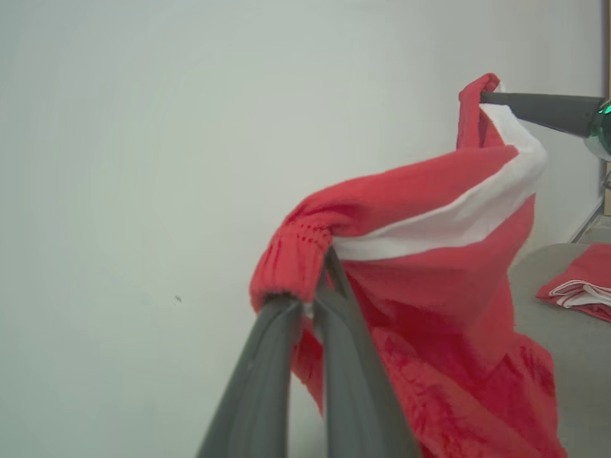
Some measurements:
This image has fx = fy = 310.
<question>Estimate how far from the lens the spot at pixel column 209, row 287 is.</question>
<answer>0.399 m</answer>
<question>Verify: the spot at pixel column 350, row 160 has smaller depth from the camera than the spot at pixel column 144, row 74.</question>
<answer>no</answer>
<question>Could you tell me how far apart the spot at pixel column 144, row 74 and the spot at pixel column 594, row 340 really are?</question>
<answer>0.710 m</answer>
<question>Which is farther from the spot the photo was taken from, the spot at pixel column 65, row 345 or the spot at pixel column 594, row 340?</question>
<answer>the spot at pixel column 594, row 340</answer>
